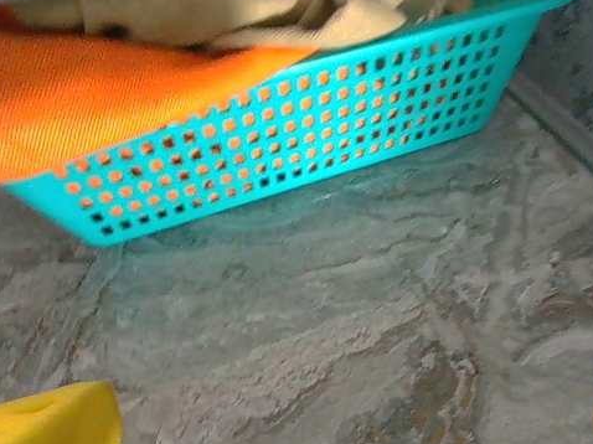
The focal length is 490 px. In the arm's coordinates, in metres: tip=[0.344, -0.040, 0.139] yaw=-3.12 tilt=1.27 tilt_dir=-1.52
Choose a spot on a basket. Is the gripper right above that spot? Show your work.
Basket: pixel (328, 120)
Going straight down, the gripper lands: below the image
Gap right in the image ≈ -0.019 m
Gap up in the image ≈ 0.197 m
Image right, in the arm's axes = (cos(yaw), sin(yaw)) = (cos(-3.12), sin(-3.12)) = (-1.000, -0.022)
Image up, in the arm's axes = (-sin(yaw), cos(yaw)) = (0.022, -1.000)
Move = gap right · image right + gap up · image up = -0.019 · (-1.000, -0.022) + 0.197 · (0.022, -1.000) = (0.023, -0.197) m
Target = tip + move = (0.344, -0.040) + (0.023, -0.197) = (0.367, -0.237) m
Distance to move = √(0.023² + (-0.197)²) = 0.198 m
Lined up (within 0.02 m)? 0.198 ≥ 0.02, so no
